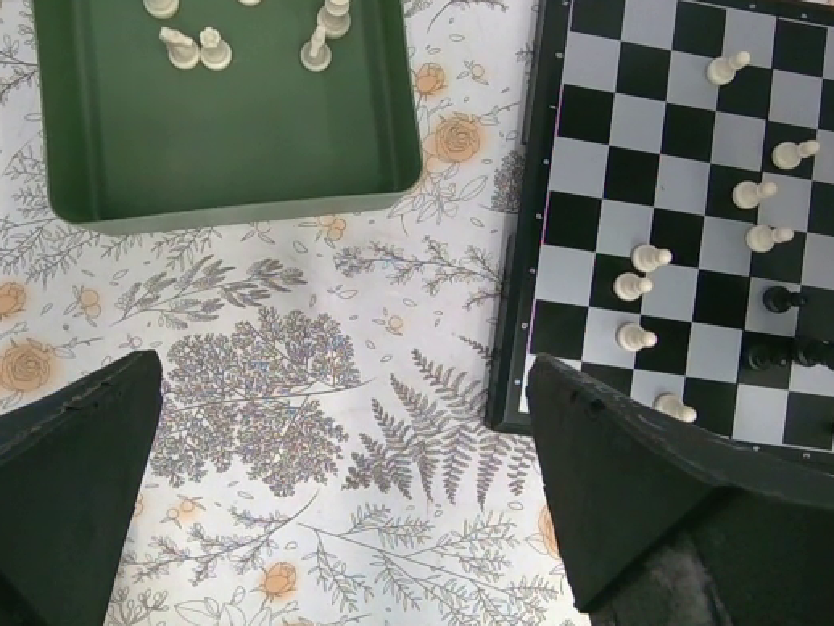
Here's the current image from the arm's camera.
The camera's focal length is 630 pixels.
- Which of the two, the green tray at <155, 145> or the black pawn at <776, 298>, is closer to the gripper's fingertips right now?
- the green tray
- Pick the one closer to the gripper's fingertips: the floral cloth at <334, 512> or the chessboard at <641, 150>?
- the floral cloth
